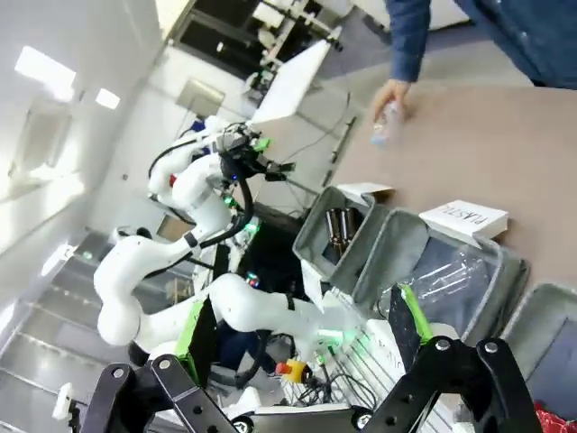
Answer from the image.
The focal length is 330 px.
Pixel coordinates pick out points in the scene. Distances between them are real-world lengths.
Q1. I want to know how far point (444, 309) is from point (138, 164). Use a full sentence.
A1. The real-world distance between point (444, 309) and point (138, 164) is approximately 17.8 ft.

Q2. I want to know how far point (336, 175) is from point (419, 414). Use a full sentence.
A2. The real-world distance between point (336, 175) and point (419, 414) is approximately 3.5 ft.

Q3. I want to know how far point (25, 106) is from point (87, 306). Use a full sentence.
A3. The real-world distance between point (25, 106) and point (87, 306) is approximately 8.4 ft.

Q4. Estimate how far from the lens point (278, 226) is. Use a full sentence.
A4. By my estimate, point (278, 226) is 6.6 ft from the camera.

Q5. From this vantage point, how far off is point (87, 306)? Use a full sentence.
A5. Point (87, 306) lies at roughly 11.4 ft from the camera.

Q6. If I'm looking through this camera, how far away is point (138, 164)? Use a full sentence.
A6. Point (138, 164) appears at a camera distance of 16.6 ft.

